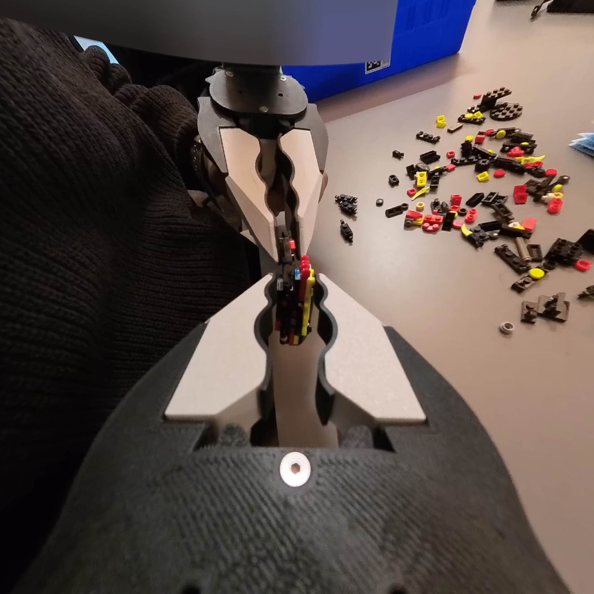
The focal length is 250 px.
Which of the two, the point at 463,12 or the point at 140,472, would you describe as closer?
the point at 140,472

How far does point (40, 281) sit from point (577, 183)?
0.41 m

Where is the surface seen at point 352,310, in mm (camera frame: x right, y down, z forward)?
(23, 6, 102)

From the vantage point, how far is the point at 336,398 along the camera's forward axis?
0.07m

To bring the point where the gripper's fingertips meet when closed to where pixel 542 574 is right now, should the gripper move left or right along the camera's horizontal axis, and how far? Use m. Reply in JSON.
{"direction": "right", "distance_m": 0.040}

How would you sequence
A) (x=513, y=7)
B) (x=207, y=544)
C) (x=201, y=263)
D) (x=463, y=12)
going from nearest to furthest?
(x=207, y=544)
(x=201, y=263)
(x=463, y=12)
(x=513, y=7)

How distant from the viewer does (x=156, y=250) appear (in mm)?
199

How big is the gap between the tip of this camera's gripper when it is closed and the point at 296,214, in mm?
37

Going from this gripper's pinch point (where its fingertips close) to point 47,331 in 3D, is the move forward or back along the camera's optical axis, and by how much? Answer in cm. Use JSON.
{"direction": "back", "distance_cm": 3.0}

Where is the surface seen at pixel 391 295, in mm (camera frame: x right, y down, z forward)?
(82, -1, 216)

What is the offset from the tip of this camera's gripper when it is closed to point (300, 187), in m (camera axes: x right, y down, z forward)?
(0.003, -0.058, 0.013)

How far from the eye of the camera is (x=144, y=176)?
7.83 inches

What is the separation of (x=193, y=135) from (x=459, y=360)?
1.052ft

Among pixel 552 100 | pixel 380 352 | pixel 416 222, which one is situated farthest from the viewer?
pixel 552 100

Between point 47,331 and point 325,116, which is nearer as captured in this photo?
point 47,331

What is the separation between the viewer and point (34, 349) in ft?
0.39

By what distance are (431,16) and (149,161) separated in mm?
458

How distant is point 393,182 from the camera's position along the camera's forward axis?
0.28m

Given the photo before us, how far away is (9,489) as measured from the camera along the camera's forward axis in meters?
0.11

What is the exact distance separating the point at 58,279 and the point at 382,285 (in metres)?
0.22

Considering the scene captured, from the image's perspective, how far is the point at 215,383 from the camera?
72mm

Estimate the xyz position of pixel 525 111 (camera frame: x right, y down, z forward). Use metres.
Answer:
(0.268, -0.217, 0.293)

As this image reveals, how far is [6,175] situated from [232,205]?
7.44 inches

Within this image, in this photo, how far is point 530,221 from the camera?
0.689 feet

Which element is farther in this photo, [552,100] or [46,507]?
[552,100]

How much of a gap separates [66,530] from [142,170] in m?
0.22

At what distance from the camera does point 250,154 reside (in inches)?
6.62
